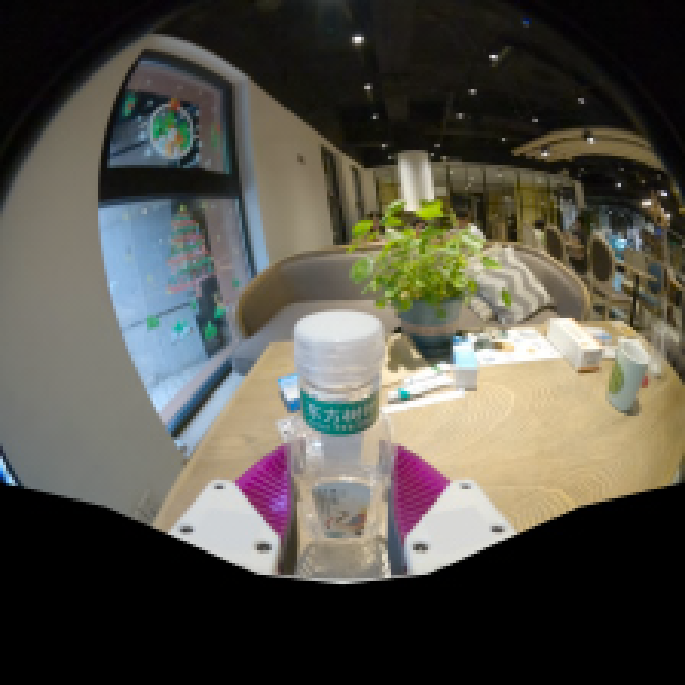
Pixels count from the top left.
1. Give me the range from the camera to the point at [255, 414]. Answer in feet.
1.4
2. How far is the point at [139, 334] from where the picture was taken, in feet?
2.7
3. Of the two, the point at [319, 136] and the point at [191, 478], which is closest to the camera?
point at [191, 478]
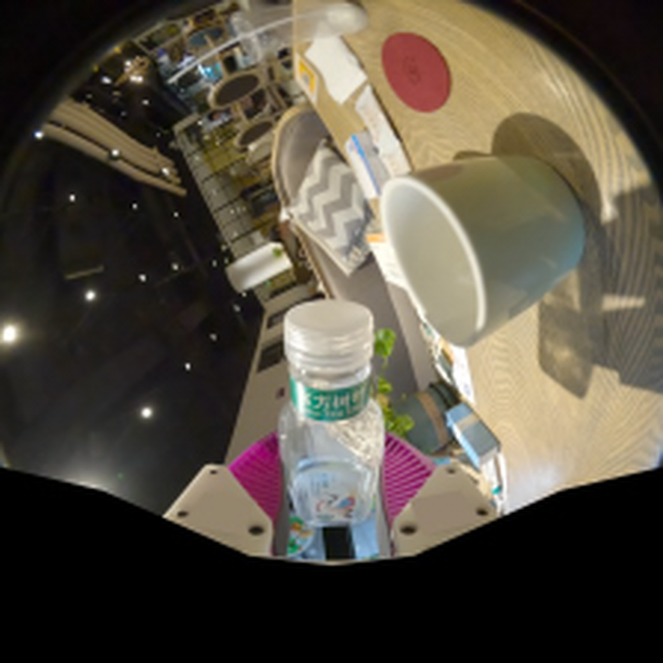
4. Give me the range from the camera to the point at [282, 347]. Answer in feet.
14.3
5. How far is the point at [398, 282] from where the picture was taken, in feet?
1.1
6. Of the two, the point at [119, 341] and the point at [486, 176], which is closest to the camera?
point at [486, 176]
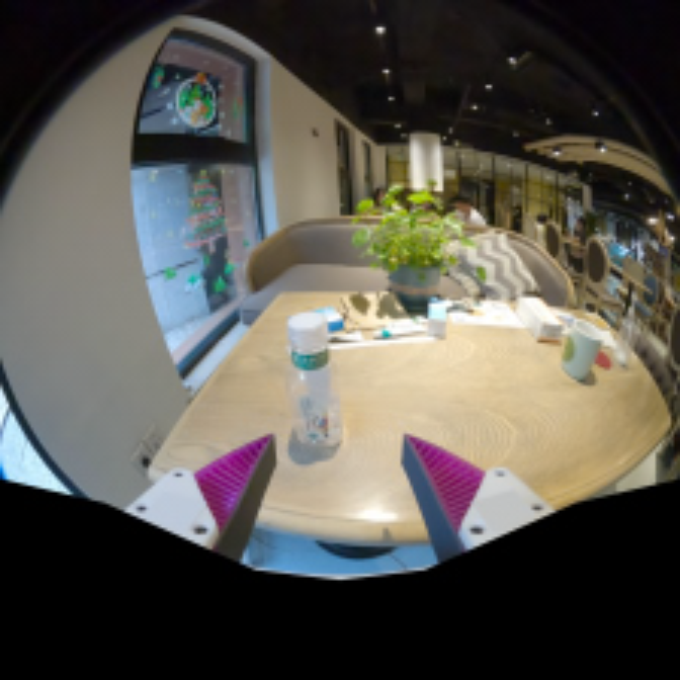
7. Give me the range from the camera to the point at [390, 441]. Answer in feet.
1.0
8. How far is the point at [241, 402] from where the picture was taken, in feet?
1.3
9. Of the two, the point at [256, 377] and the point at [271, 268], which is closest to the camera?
point at [256, 377]
